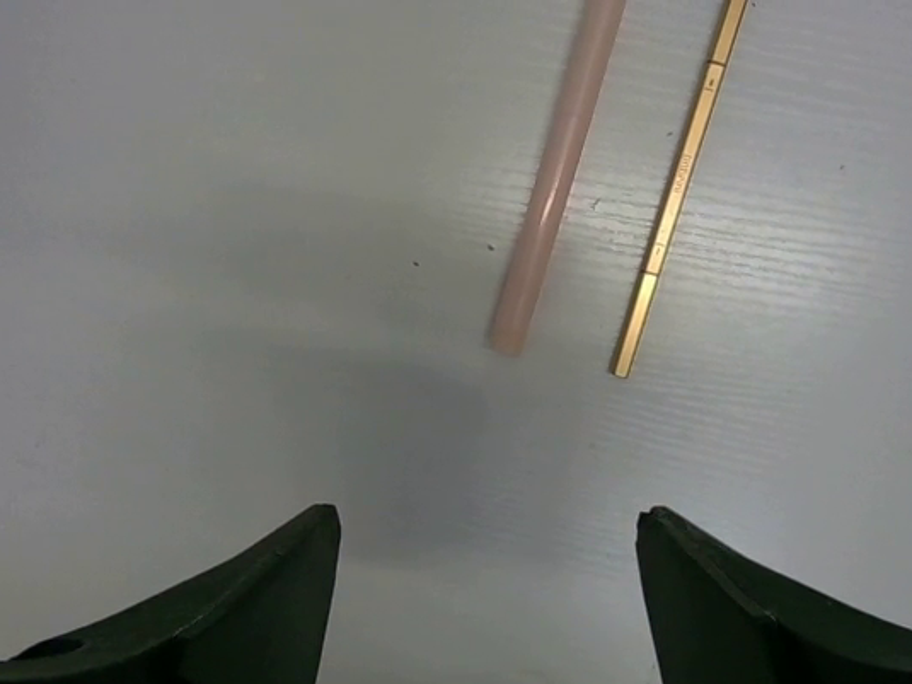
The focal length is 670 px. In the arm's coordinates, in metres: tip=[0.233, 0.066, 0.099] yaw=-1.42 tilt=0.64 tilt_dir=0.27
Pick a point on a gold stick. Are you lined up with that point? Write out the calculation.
Gold stick: at (727, 26)
Where the gripper would land if lowered straight down: (514, 407)
Gap right in the image ≈ 0.073 m
Gap up in the image ≈ 0.134 m
Image right, in the arm's axes = (cos(yaw), sin(yaw)) = (cos(-1.42), sin(-1.42)) = (0.150, -0.989)
Image up, in the arm's axes = (-sin(yaw), cos(yaw)) = (0.989, 0.150)
Move = gap right × image right + gap up × image up = 0.073 × (0.150, -0.989) + 0.134 × (0.989, 0.150) = (0.143, -0.052) m
New position = tip + move = (0.233, 0.066) + (0.143, -0.052) = (0.376, 0.014) m
Distance to move = √(0.143² + (-0.052)²) = 0.152 m
Lined up (within 0.02 m)? 0.152 ≥ 0.02, so no
